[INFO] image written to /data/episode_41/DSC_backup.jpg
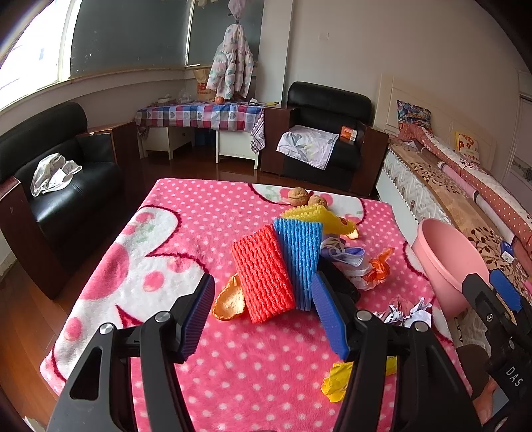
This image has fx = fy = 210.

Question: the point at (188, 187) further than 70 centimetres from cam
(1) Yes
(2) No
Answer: (2) No

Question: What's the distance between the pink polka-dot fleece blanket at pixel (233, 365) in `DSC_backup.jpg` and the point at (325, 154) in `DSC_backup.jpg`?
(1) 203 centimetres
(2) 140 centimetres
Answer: (2) 140 centimetres

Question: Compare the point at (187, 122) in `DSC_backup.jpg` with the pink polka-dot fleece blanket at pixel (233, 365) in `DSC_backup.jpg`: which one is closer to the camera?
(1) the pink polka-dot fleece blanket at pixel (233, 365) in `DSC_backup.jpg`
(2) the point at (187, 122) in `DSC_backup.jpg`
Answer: (1) the pink polka-dot fleece blanket at pixel (233, 365) in `DSC_backup.jpg`

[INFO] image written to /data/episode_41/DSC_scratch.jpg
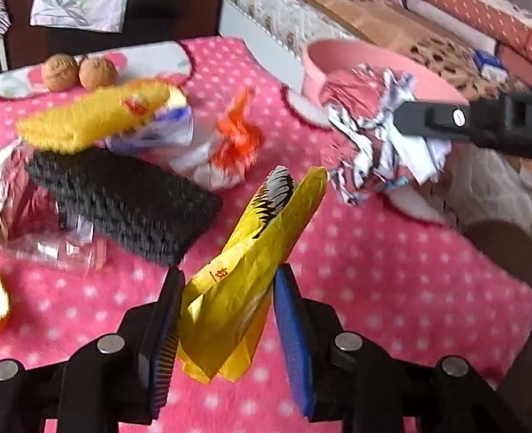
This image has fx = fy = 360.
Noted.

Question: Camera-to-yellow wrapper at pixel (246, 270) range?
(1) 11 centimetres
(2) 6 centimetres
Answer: (1) 11 centimetres

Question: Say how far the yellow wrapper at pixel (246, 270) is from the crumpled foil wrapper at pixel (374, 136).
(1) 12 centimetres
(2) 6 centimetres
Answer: (1) 12 centimetres

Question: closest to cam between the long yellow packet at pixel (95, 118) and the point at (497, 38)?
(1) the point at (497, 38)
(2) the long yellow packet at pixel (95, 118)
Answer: (2) the long yellow packet at pixel (95, 118)

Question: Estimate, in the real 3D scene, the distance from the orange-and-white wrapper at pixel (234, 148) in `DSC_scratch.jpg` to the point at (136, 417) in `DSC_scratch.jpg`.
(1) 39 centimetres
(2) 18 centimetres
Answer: (2) 18 centimetres

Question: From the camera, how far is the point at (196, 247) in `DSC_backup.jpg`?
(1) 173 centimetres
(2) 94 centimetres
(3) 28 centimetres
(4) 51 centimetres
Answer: (3) 28 centimetres

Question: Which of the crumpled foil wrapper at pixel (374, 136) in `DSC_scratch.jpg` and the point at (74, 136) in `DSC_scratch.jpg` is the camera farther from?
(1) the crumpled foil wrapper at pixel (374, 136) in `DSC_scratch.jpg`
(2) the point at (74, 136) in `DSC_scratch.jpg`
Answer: (1) the crumpled foil wrapper at pixel (374, 136) in `DSC_scratch.jpg`

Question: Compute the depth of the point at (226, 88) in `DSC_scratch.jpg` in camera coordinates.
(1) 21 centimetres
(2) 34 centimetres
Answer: (2) 34 centimetres

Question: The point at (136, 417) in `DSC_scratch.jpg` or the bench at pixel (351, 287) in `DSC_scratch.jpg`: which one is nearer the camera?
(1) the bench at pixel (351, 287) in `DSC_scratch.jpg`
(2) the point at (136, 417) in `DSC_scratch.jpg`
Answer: (2) the point at (136, 417) in `DSC_scratch.jpg`

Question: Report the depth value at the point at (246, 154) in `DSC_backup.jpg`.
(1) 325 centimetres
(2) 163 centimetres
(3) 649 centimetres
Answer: (2) 163 centimetres

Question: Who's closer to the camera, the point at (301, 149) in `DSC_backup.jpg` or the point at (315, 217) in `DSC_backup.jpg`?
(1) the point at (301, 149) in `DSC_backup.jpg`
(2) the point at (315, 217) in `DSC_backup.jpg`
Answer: (2) the point at (315, 217) in `DSC_backup.jpg`

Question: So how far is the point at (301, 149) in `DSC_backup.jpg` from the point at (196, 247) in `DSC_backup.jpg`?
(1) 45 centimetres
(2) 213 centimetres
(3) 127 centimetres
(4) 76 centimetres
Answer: (3) 127 centimetres

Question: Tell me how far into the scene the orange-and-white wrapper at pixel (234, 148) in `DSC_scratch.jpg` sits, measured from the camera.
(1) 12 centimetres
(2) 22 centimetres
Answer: (2) 22 centimetres

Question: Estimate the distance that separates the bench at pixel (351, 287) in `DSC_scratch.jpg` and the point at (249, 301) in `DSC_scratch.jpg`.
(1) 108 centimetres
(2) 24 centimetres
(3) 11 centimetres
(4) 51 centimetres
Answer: (3) 11 centimetres

